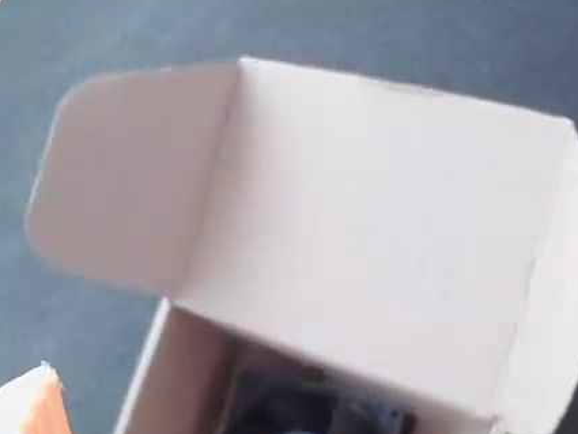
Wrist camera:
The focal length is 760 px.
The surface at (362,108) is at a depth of 330 mm.
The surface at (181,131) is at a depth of 336 mm.
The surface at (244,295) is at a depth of 341 mm.
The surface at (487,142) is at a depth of 303 mm.
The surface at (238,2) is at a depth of 546 mm.
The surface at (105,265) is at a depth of 312 mm.
